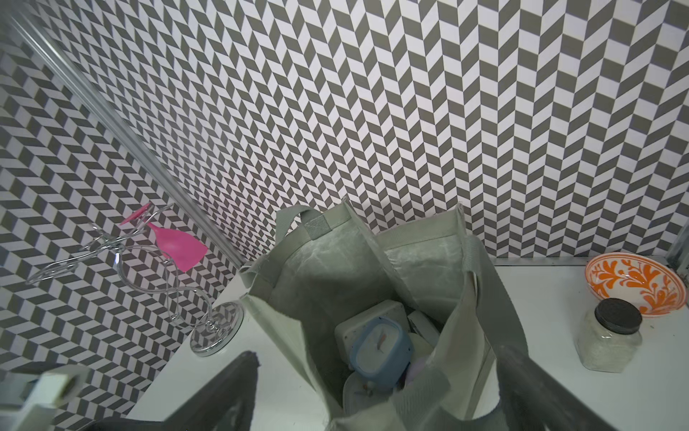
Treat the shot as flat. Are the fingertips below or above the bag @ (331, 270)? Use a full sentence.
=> In the shot, the fingertips are below the bag @ (331, 270).
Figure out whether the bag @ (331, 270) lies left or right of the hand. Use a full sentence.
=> Compared with the jaws, the bag @ (331, 270) is off to the left.
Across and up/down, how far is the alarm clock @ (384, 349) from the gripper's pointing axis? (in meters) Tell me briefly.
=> The gripper should go 0.045 m right and 0.236 m down.
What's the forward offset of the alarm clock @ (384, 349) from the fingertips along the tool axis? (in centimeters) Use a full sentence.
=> The alarm clock @ (384, 349) lies ahead of the gripper tips, along the gripper axis, by 18.2 cm.
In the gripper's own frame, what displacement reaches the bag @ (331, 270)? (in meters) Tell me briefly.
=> It's 0.037 m left, 0.154 m down and 0.254 m forward.
